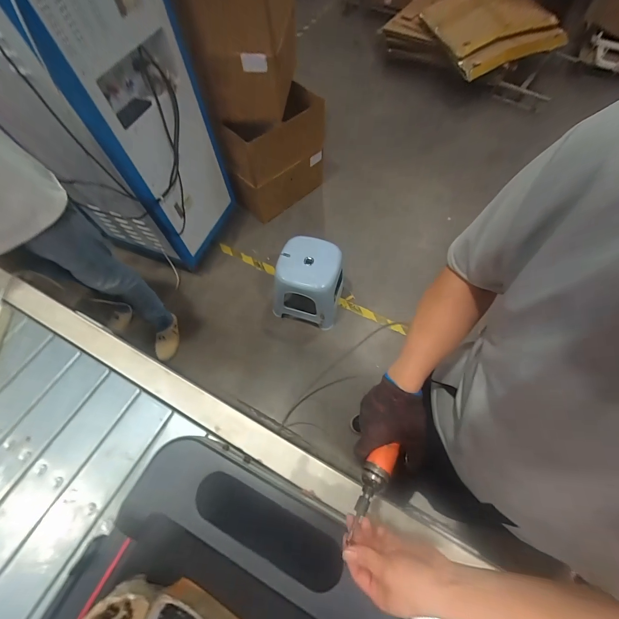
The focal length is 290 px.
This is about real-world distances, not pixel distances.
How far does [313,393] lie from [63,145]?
4.643ft

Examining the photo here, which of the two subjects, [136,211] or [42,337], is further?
[136,211]

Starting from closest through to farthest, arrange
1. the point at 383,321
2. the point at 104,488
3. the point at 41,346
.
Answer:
1. the point at 104,488
2. the point at 41,346
3. the point at 383,321

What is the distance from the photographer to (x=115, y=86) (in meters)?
0.949

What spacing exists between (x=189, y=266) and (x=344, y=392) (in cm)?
116.5

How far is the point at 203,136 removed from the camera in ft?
4.443

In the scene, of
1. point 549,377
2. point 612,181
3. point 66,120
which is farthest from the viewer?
point 66,120

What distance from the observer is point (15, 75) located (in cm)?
79.4

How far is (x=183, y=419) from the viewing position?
67.2 cm

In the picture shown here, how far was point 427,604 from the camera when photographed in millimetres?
334

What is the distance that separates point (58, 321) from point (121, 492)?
0.488 metres

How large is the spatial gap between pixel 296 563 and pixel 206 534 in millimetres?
158

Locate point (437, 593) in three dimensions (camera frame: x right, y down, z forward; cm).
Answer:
(14.9, 33.0, 33.4)

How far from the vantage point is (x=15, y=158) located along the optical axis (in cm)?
73.4

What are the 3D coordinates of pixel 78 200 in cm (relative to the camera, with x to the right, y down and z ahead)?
(-108.9, -51.2, 135.4)

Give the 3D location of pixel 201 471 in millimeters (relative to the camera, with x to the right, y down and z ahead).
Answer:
(-194, 291, 518)

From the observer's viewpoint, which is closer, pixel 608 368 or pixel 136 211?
pixel 608 368

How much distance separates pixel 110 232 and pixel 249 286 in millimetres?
838

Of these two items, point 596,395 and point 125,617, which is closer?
point 596,395

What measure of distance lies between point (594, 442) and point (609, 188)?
7.59 inches

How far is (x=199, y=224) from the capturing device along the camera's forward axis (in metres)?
1.516

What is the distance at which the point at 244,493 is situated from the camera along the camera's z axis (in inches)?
19.90

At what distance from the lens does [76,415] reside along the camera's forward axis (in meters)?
0.693
